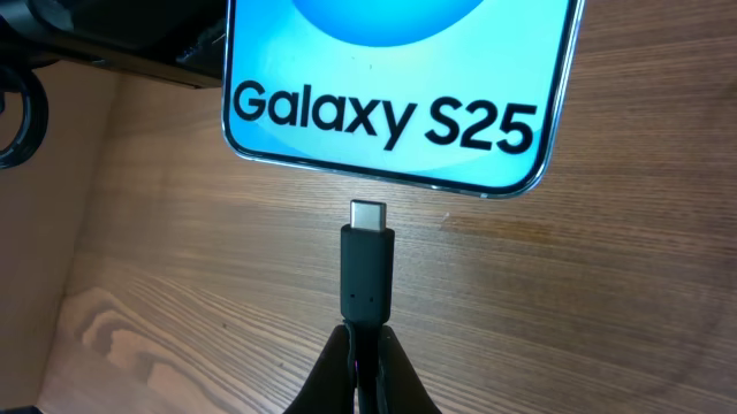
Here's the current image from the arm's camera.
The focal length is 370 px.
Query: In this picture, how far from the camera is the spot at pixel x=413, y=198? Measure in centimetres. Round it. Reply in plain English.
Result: The spot at pixel x=413, y=198 lies at roughly 36 cm from the camera.
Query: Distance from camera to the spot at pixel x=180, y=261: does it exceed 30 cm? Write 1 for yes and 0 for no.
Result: 1
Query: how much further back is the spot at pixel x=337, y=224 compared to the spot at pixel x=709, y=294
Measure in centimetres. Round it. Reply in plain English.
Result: How much farther the spot at pixel x=337, y=224 is than the spot at pixel x=709, y=294 from the camera: 16 cm.
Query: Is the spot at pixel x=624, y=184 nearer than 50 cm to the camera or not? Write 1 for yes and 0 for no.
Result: 1
